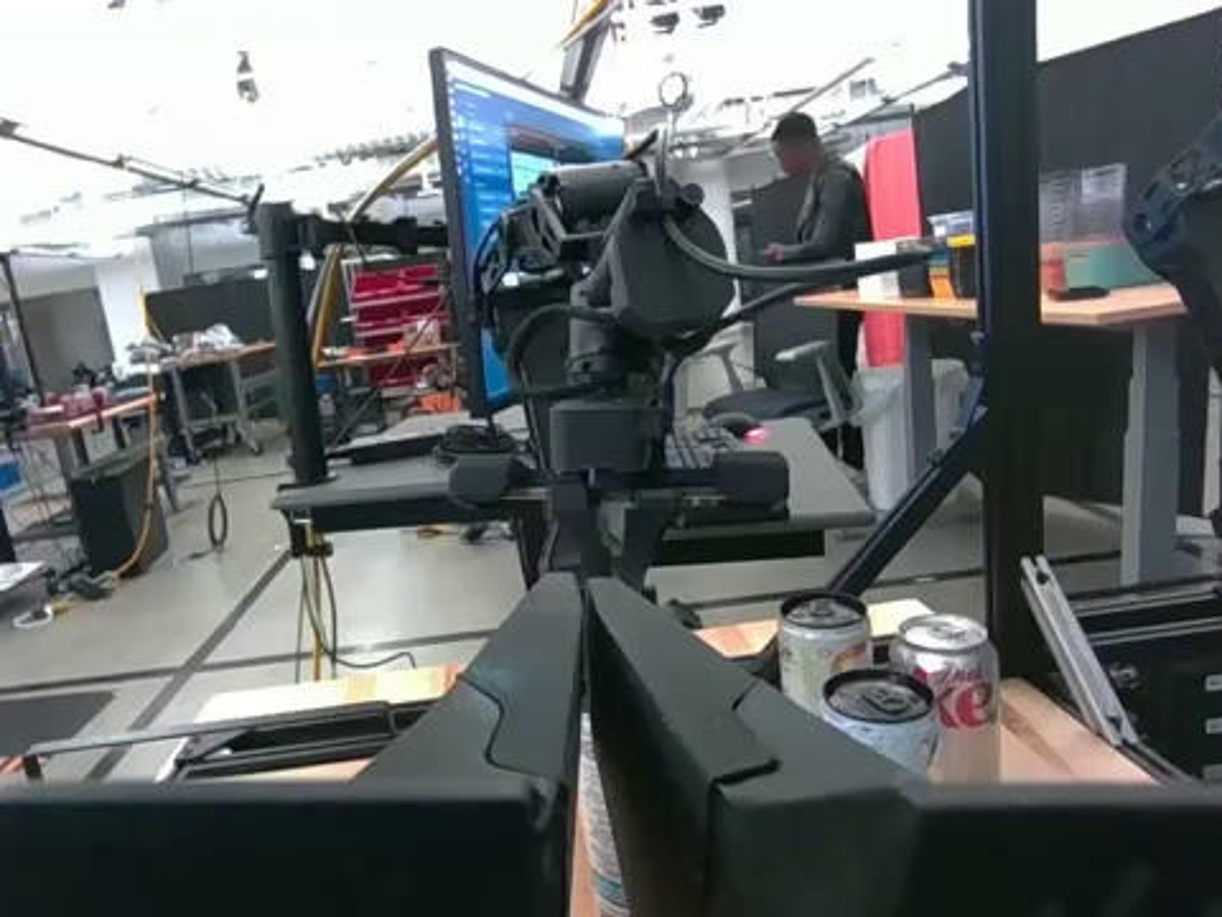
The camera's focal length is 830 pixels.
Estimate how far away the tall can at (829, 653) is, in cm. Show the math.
Real span ~ 5.3 cm
Opposite edges: (780, 653), (869, 653)
Apparent span = 869 - 780 = 89 px
Distance from the camera = focal length * real span / apparent span = 830 * 5.3 / 89 = 49.4 cm
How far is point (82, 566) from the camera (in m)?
4.151
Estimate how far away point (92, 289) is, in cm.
530.7
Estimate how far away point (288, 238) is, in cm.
113.8
